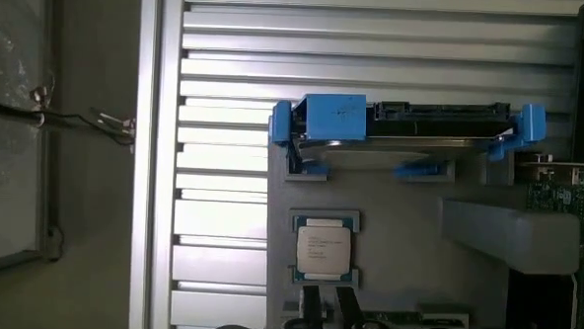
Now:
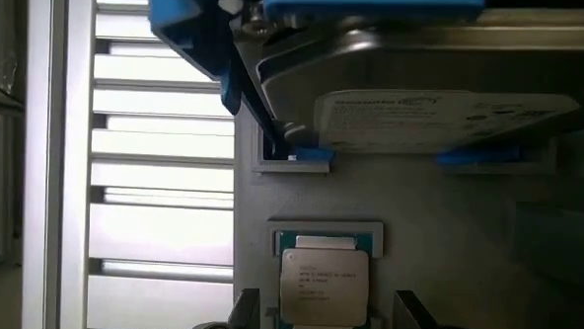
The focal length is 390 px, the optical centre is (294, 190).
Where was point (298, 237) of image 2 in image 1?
[308, 220]
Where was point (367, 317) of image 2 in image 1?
[349, 268]
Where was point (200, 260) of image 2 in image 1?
[245, 235]
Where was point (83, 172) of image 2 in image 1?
[170, 180]
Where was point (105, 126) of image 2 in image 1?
[182, 150]
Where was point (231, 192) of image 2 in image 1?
[266, 192]
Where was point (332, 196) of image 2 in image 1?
[329, 194]
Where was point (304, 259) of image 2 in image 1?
[311, 233]
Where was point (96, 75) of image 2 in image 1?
[179, 119]
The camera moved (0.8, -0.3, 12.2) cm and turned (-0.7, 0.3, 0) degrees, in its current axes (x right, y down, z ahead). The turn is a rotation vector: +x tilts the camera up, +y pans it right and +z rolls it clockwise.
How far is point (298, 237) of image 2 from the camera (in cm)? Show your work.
In image 1: (308, 220)
Lens distortion: small
Corrected for the turn = (308, 220) rotated by (0.7, -0.3, 0) degrees = (306, 215)
Shift in y = 215 - 237 = -22 px
Pixels from centre = 215 - 190 = 25 px
Depth = (focal length · move down - pixels from centre · move ahead) / shift = (390 · (-0.3) - 25 · 12.2) / (-22) = (-117 - 305) / (-22) = -422 / (-22) = 19.2 cm
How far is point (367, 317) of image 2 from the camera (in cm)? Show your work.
In image 1: (349, 268)
Lens distortion: small
Corrected for the turn = (349, 268) rotated by (0.7, -0.3, 0) degrees = (347, 263)
Shift in y = 263 - 317 = -54 px
Pixels from centre = 263 - 190 = 73 px
Depth = (focal length · move down - pixels from centre · move ahead) / shift = (390 · (-0.3) - 73 · 12.2) / (-54) = (-117 - 890.6) / (-54) = -1007.6 / (-54) = 18.7 cm
